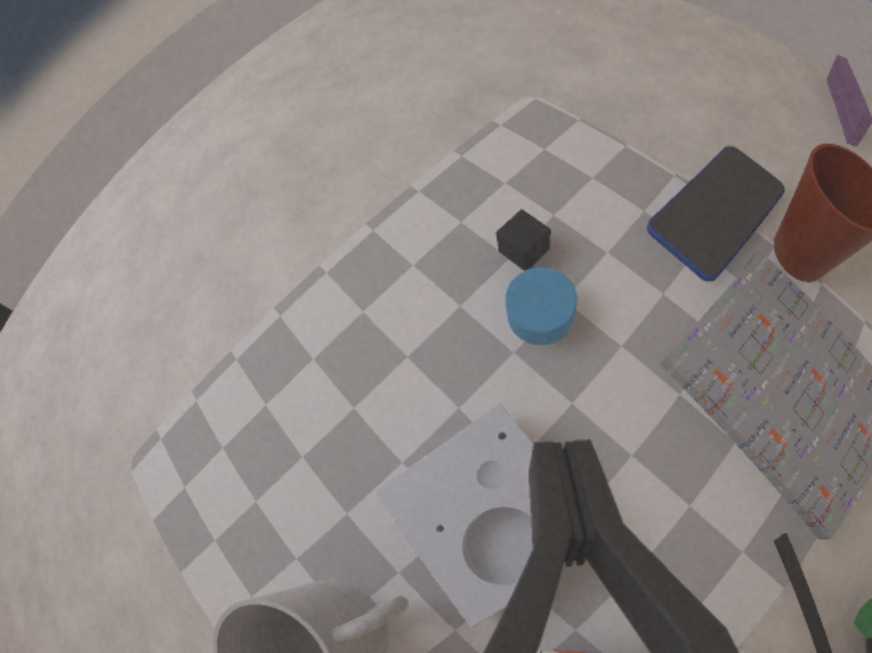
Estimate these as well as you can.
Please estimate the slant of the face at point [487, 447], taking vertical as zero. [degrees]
90

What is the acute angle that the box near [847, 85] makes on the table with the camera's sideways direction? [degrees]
68

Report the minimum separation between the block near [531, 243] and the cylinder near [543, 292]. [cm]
1

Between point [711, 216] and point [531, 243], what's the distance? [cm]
16

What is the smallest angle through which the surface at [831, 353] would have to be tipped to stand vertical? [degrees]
90

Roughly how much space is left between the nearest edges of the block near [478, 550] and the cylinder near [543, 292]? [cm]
5

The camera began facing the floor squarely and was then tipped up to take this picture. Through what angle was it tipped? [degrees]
25

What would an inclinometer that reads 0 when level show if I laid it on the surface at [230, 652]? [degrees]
90

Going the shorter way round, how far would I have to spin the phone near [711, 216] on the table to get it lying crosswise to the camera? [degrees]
38

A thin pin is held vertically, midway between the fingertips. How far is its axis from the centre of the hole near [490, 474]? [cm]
3

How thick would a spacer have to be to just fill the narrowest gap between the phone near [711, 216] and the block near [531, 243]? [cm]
8

